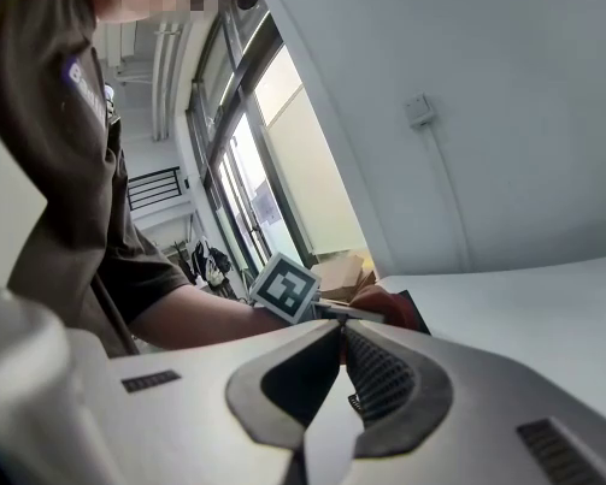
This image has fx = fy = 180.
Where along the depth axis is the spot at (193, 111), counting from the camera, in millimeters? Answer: 2801 millimeters
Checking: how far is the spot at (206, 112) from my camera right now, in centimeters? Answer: 238.3 centimeters
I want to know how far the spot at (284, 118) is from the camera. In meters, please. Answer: 1.219 meters
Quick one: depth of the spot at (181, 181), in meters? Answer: 3.752 meters
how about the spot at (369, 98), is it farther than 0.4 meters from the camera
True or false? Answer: true
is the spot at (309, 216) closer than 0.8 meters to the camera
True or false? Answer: false
